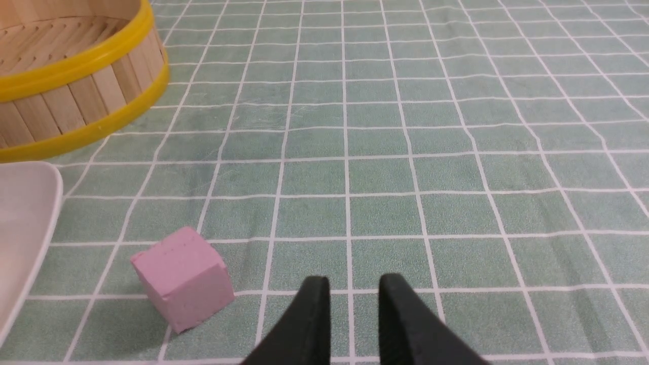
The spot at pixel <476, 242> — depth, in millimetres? approximately 279 mm
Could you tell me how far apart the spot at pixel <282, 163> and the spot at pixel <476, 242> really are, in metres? approximately 0.149 m
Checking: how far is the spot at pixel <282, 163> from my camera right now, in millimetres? approximately 342 mm
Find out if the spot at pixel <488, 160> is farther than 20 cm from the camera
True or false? true
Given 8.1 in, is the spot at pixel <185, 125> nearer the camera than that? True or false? false
